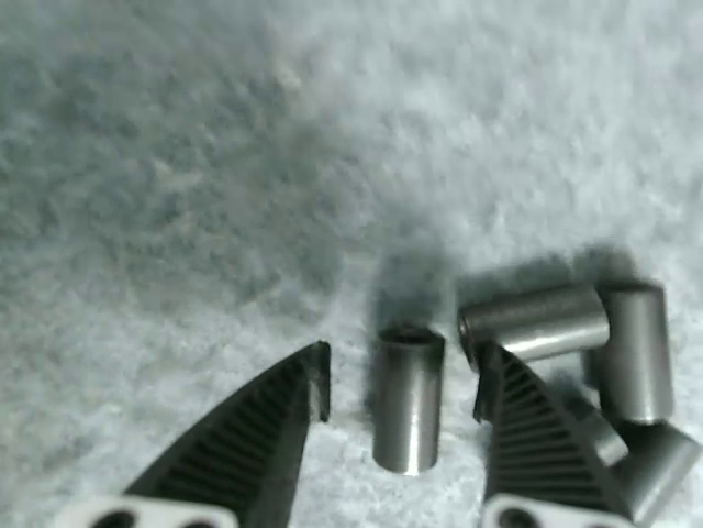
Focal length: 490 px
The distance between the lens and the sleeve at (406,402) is 10.8 centimeters.
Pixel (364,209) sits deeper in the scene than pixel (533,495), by 3.6 centimeters.
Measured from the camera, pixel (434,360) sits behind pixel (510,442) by 2.1 centimeters.
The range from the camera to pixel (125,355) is 11.8 centimeters.
